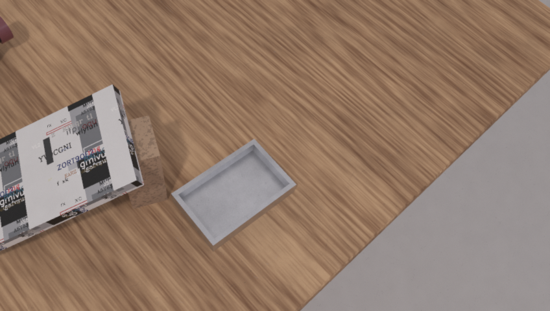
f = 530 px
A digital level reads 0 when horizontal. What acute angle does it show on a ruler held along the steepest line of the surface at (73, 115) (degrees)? 23 degrees.
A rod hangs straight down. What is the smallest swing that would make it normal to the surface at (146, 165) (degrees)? 90 degrees.
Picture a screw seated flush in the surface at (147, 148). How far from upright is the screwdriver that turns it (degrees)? 0 degrees.
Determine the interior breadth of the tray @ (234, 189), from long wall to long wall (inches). 2.3 inches.
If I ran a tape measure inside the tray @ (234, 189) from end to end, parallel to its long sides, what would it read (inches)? 3.7 inches.
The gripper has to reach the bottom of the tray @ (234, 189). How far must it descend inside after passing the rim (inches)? 0.5 inches.
